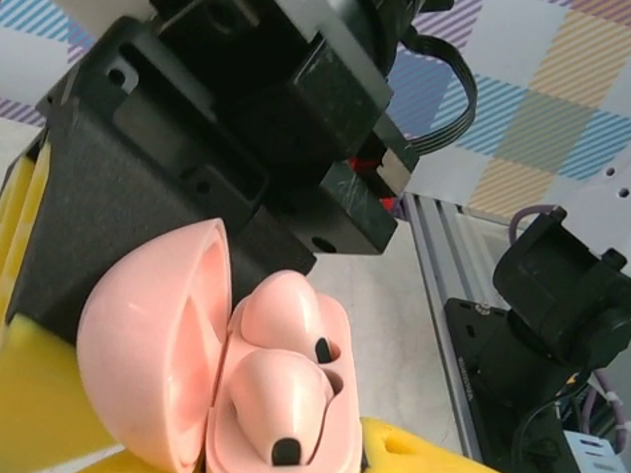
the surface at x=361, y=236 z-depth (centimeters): 11.2
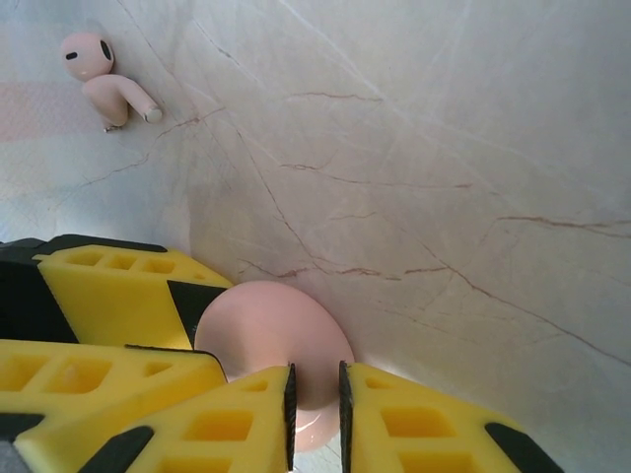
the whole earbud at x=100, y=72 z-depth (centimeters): 13.0
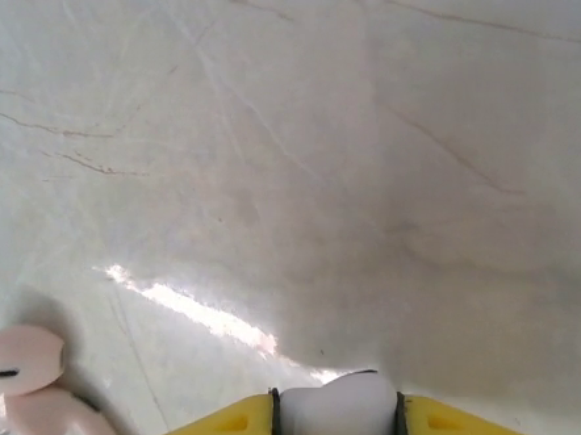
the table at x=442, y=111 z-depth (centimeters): 8.5
